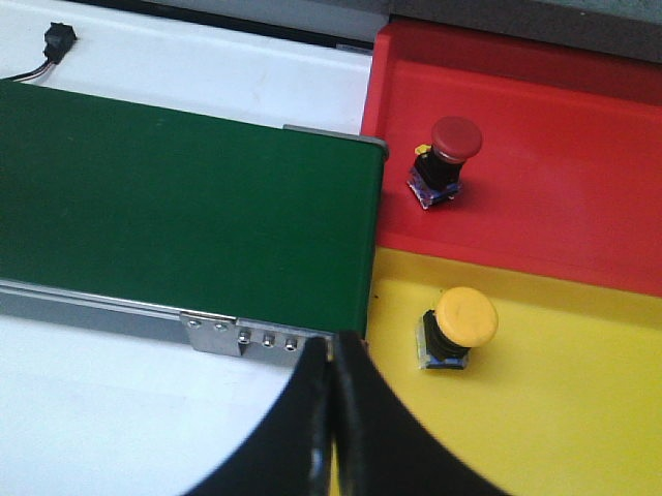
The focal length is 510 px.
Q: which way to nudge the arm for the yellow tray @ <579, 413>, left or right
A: right
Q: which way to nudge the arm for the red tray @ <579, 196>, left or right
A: right
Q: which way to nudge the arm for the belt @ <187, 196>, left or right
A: left
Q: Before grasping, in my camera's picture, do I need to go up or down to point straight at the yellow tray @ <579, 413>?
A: down
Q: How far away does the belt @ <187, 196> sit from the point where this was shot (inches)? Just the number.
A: 13.4
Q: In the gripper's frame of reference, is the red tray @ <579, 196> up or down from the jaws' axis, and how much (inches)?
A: down: 2.2
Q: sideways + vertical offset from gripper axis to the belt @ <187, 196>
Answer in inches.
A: left: 3.9, down: 0.9
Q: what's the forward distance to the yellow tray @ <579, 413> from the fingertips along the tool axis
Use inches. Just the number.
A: 7.7
